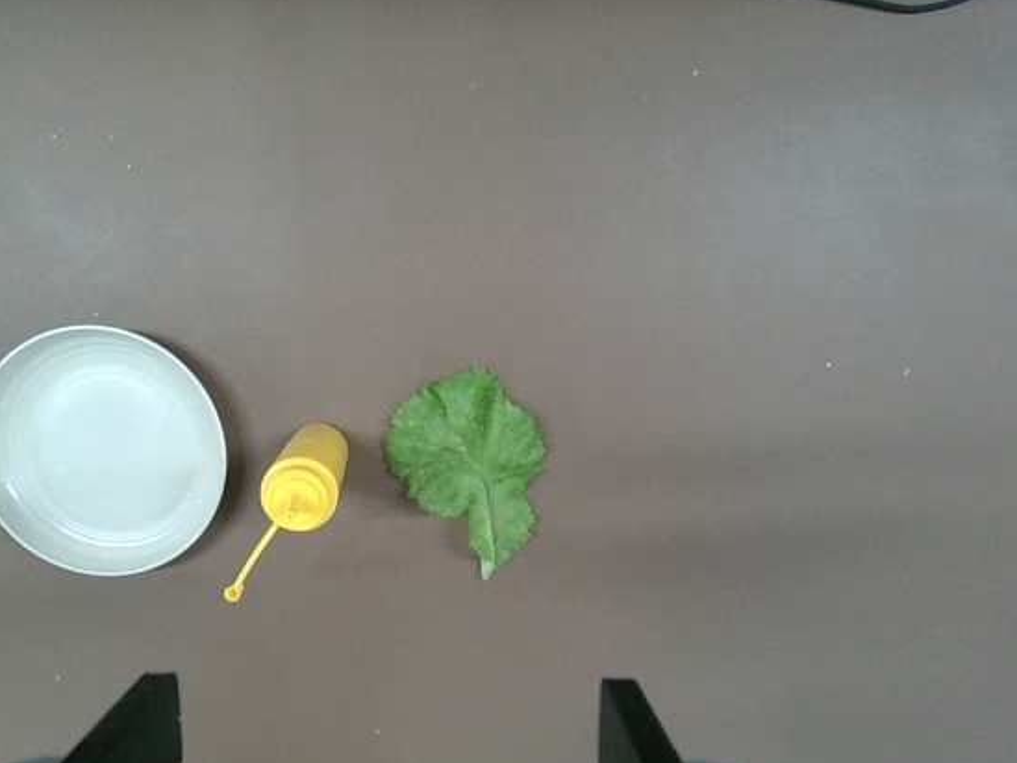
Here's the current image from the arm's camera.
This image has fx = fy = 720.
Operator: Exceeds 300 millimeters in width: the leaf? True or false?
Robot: false
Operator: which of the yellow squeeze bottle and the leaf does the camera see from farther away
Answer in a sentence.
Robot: That's the leaf.
